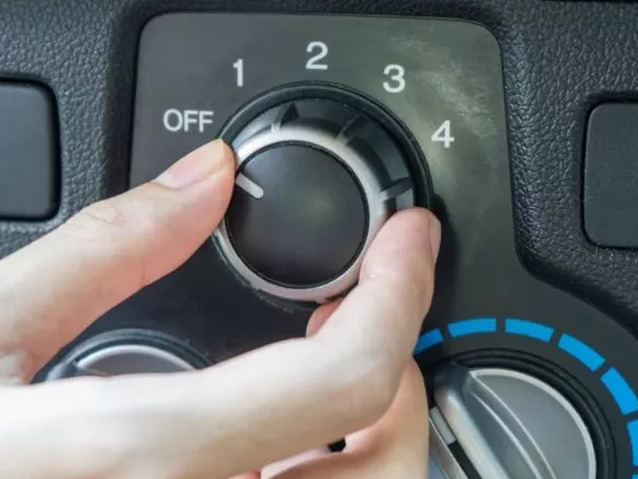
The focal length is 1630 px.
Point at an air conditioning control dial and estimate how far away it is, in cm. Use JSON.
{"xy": [312, 191], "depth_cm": 31.7}
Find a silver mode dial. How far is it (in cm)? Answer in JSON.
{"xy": [507, 468], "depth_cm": 33.6}
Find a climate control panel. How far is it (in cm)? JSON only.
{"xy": [483, 343], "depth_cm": 33.9}
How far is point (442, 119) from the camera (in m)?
0.330
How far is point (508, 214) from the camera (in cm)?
33.4
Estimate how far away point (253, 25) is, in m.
0.332
